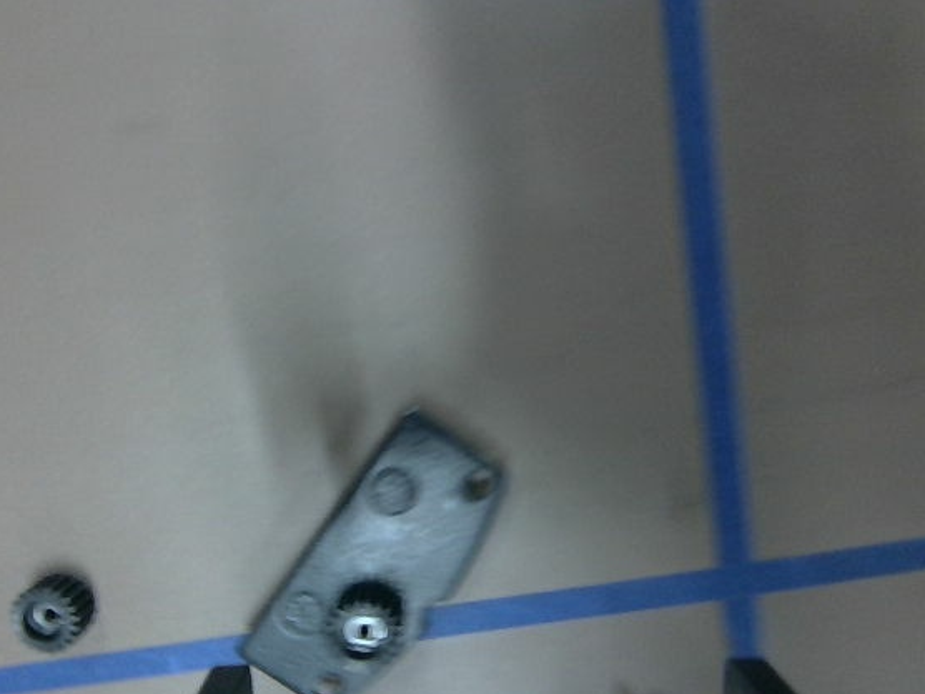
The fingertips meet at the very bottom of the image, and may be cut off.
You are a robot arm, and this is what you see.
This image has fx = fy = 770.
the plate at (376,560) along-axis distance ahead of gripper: 8.2 cm.
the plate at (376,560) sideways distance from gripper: Left 2.8 cm.
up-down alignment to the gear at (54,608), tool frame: Down 2.2 cm.
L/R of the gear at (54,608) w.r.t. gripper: Left.
